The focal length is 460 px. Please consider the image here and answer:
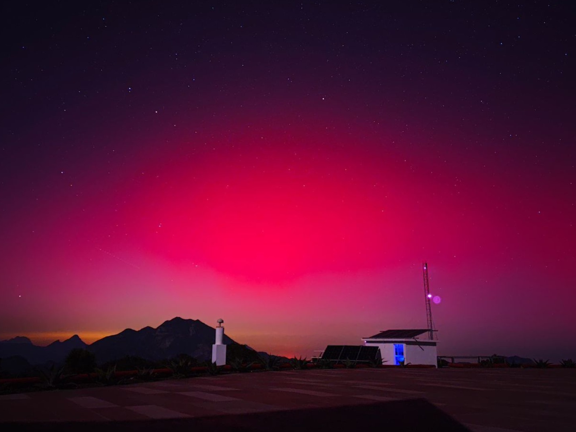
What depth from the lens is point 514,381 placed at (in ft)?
56.4

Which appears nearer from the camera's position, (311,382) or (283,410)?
(283,410)

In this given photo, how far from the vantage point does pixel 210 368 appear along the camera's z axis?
18683 millimetres

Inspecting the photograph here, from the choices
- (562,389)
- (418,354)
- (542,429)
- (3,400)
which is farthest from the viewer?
(418,354)

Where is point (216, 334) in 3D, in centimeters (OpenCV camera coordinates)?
(-340, 565, 2185)

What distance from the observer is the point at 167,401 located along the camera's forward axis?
1018cm

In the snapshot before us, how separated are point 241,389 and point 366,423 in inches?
248

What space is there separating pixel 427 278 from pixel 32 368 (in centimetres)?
4551

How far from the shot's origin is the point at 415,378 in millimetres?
18288

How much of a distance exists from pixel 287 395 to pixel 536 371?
63.9ft

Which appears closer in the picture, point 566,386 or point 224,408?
point 224,408

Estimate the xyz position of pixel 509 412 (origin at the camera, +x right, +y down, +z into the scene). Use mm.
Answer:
(4244, 3783, 8917)

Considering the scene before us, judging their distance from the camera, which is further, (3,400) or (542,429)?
(3,400)

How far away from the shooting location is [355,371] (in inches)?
922

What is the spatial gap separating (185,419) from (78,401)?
4.22 meters

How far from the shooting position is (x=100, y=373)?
14.4m

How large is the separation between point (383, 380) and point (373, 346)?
20.0 meters

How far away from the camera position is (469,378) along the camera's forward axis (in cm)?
1861

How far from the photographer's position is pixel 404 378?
17919mm

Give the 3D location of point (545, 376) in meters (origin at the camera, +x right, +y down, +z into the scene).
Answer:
(11.37, 7.12, 20.62)

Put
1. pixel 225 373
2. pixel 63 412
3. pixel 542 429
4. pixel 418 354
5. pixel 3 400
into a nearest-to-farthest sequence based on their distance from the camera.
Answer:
pixel 542 429
pixel 63 412
pixel 3 400
pixel 225 373
pixel 418 354

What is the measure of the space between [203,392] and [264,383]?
3.38 metres

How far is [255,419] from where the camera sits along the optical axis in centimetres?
781
